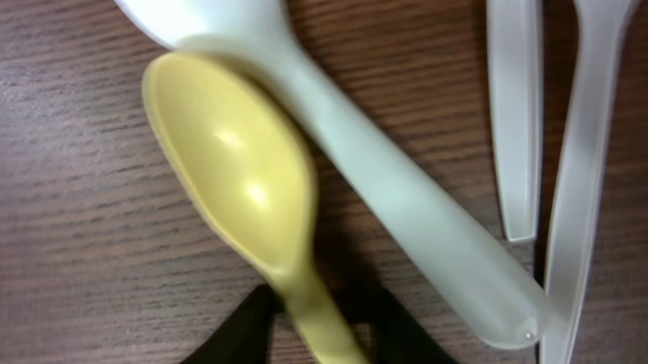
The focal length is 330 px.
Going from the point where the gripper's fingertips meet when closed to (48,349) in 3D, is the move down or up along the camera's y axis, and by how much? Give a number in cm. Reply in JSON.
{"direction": "down", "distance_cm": 2.0}

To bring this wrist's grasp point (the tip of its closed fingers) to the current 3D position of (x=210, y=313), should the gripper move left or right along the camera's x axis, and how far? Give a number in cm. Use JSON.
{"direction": "left", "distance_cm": 3.4}

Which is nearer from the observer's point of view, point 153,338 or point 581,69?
point 581,69

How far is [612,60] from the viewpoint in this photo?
80 millimetres

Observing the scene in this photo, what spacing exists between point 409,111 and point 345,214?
0.033 metres

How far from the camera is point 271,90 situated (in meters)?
0.080

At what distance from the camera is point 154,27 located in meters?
0.079

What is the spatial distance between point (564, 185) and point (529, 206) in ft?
0.035

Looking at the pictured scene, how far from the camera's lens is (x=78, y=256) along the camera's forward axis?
9.7 cm

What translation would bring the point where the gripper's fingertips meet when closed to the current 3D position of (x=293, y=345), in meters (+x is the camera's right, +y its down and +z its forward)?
(-0.009, 0.017, 0.008)

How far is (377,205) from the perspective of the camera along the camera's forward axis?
0.089m

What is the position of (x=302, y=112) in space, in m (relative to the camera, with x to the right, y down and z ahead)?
(-0.005, -0.017, 0.082)

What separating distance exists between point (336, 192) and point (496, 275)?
0.050m

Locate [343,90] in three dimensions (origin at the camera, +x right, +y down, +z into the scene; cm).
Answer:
(0.6, -2.3, 8.5)

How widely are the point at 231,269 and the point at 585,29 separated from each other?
111 millimetres

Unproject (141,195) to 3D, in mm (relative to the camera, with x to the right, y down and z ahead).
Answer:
(-51, 4, 92)

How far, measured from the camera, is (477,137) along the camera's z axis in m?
0.087

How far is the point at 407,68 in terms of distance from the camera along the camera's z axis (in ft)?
0.272

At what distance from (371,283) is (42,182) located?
9.9cm

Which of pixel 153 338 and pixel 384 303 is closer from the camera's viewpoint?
pixel 384 303

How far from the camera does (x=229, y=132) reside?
7.8cm

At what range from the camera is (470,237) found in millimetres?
90

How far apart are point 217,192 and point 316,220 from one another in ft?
0.092

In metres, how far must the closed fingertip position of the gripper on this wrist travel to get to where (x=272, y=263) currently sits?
0.021
